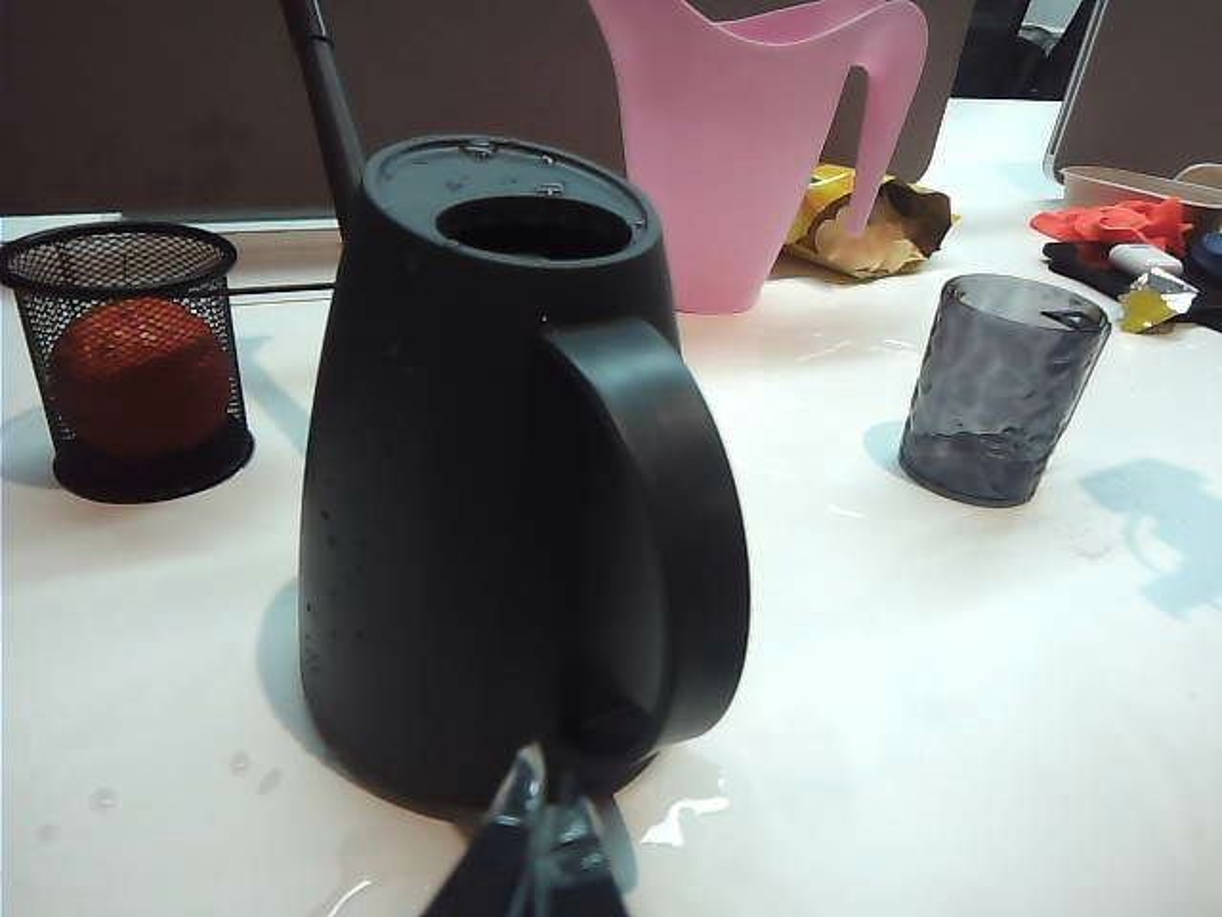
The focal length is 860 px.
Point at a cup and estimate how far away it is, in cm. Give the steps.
Location: (1016, 344)
Edge pixels: (970, 504), (1034, 281)
Apparent span = √((1034 − 970)² + (504 − 281)²) = 232 px
True span ≈ 11.8 cm
Distance from the camera = focal length × true span / apparent span = 860 × 11.8 / 232 = 43.7 cm
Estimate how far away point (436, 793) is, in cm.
25.7
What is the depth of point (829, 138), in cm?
87.5
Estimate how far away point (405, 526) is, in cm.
22.3
